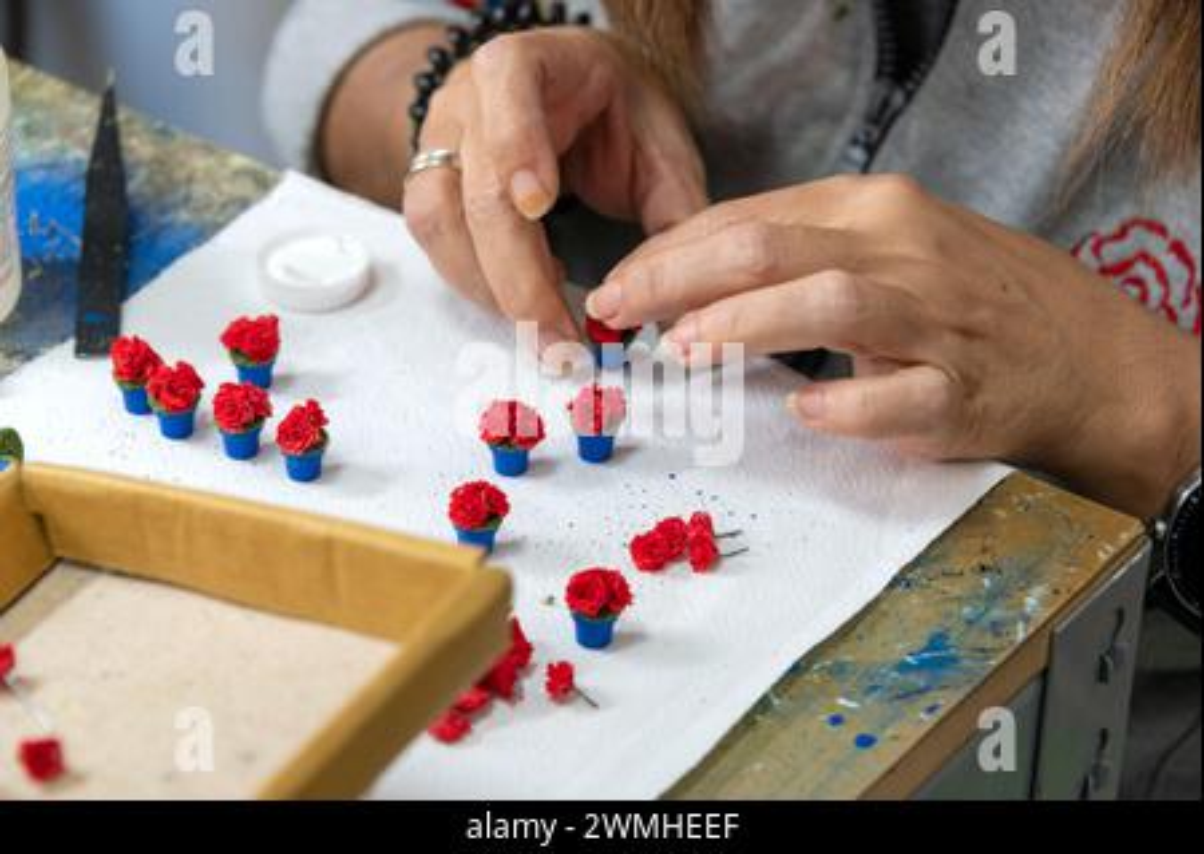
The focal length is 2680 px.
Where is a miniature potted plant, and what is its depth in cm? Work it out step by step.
Location: (303, 443)
Edges: (301, 483), (306, 402)
Size in the image = √((306 − 301)² + (483 − 402)²) = 81 px
Actual size ≈ 2.7 cm
Depth = focal length × actual size ÷ size in the image = 2680 × 2.7 ÷ 81 = 89.3 cm
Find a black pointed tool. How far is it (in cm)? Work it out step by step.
Location: (103, 239)
Edges: (97, 357), (111, 76)
Size in the image = √((111 − 97)² + (357 − 76)²) = 281 px
Actual size ≈ 10.4 cm
Depth = focal length × actual size ÷ size in the image = 2680 × 10.4 ÷ 281 = 99.2 cm
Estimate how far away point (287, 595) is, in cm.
78.0
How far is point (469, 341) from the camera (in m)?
0.966
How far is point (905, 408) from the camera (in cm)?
89.7
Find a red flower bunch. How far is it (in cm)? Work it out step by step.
Location: (485, 689)
Edges: (440, 740), (528, 641)
Size in the image = √((528 − 440)² + (740 − 641)²) = 132 px
Actual size ≈ 4.1 cm
Depth = focal length × actual size ÷ size in the image = 2680 × 4.1 ÷ 132 = 83.2 cm
